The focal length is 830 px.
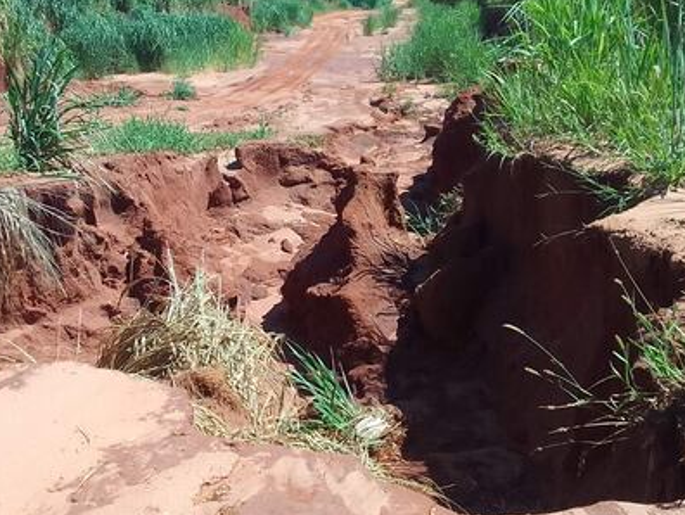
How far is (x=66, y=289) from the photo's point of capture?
225 inches

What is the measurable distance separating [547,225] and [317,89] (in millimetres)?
12490

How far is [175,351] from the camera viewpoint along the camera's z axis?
3.83 m

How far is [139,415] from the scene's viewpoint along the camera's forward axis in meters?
2.79

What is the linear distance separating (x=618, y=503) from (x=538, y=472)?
1.63 meters

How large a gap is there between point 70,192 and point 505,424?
11.4 ft

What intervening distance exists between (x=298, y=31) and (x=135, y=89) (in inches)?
680

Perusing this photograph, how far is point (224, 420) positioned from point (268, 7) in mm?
31159

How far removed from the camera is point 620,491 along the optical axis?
2.79 meters

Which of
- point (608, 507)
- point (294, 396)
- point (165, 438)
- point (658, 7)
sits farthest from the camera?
point (658, 7)

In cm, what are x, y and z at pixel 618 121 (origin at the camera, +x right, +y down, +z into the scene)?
(135, -66, 408)

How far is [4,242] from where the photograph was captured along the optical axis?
5393mm

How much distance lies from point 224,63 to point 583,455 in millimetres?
18524

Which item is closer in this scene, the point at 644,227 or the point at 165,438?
the point at 165,438

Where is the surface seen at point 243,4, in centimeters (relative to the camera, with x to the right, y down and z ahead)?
(-372, -947, 3120)

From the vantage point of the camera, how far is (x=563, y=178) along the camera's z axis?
14.0 ft

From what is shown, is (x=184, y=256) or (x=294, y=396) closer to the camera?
(x=294, y=396)

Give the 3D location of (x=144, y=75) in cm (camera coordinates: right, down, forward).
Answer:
(-445, -409, 1869)

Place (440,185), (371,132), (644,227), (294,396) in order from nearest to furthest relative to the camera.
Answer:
(644,227) < (294,396) < (440,185) < (371,132)

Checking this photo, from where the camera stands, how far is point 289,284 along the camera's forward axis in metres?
6.24

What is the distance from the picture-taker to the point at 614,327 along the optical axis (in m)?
3.42

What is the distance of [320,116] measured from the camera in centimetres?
1320
